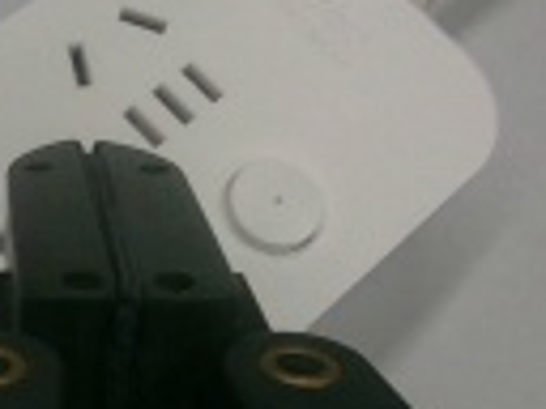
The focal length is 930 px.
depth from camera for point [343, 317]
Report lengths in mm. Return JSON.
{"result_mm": 178}

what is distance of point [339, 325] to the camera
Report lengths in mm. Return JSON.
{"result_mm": 177}

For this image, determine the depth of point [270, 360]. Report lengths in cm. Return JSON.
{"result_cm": 8.2}

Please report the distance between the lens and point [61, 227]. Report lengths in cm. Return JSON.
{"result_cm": 9.6}

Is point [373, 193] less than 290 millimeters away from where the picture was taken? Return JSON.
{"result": true}

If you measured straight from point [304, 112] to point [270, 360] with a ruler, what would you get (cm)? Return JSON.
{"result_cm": 7.9}

